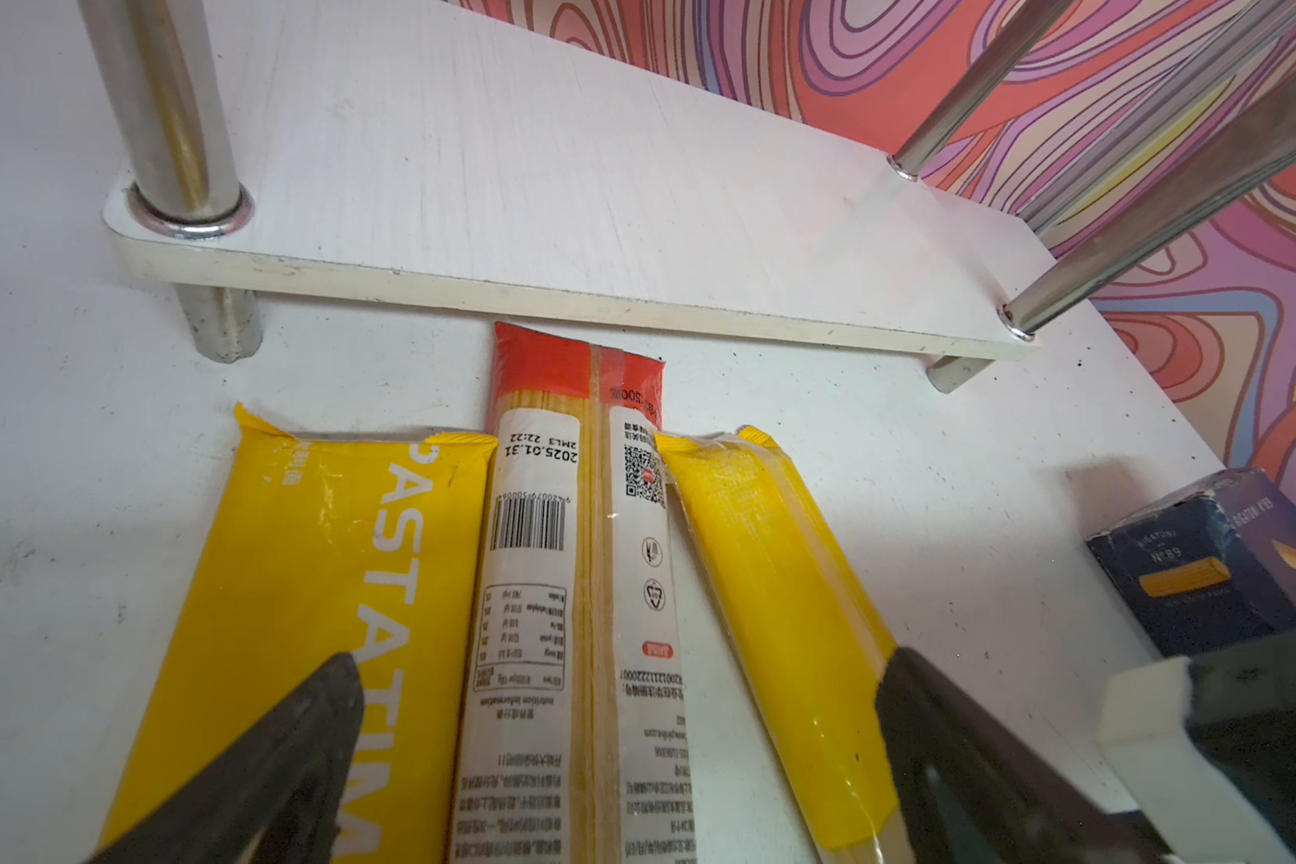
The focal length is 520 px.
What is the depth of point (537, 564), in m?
0.18
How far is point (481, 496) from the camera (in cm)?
20.1
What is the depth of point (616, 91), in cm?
31.6
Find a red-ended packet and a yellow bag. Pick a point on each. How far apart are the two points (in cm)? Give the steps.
Red-ended packet: pixel (573, 771), depth ≈ 15.2 cm
Yellow bag: pixel (339, 560), depth ≈ 16.0 cm
Difference across the image ≈ 9.1 cm
Depth difference = 16.0 − 15.2 = 0.8 cm
Straight-line distance = √(difference across the image² + depth difference²) = √(9.1² + 0.8²) = 9.1 cm
